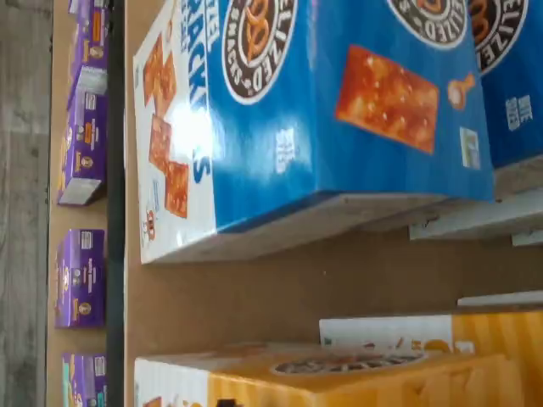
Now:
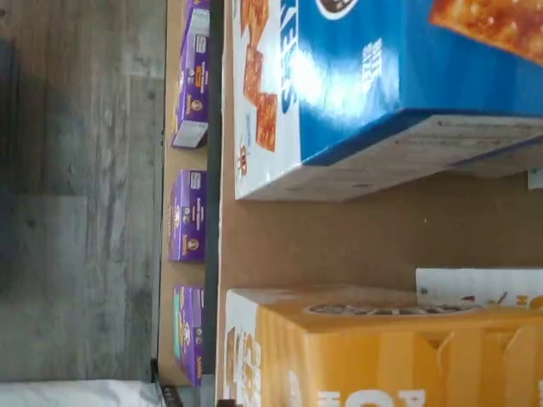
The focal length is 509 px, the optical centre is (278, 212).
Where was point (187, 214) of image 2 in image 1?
[77, 277]
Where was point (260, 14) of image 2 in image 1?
[166, 88]
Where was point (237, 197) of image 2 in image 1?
[143, 261]
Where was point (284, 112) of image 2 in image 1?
[197, 182]
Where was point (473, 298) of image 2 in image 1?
[373, 345]
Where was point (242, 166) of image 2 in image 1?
[149, 231]
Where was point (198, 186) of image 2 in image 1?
[89, 246]
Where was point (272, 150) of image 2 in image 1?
[184, 217]
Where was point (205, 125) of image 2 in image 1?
[97, 181]
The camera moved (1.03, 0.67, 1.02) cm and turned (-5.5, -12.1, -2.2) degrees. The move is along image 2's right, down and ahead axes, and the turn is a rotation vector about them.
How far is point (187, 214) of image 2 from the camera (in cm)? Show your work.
In image 1: (77, 277)
Lens distortion: small
Without the rotation = (77, 277) rotated by (5.5, 12.1, 2.2) degrees = (193, 220)
Disparity in x = 193 - 187 = 6 px, too small to triangulate
Estimated depth: about 76.2 cm
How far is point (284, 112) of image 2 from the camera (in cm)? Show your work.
In image 1: (197, 182)
Lens distortion: small
Without the rotation = (197, 182) rotated by (5.5, 12.1, 2.2) degrees = (307, 132)
Disparity in x = 307 - 284 = 23 px
Pixels from centre = 307 - 278 = 29 px
Depth = (focal length * move right - pixels from centre * move ahead) / disparity = (509 * 1.03 - 29 * 1.02) / 23 = (524.27 - 29.58) / 23 = 494.69 / 23 = 21.5 cm
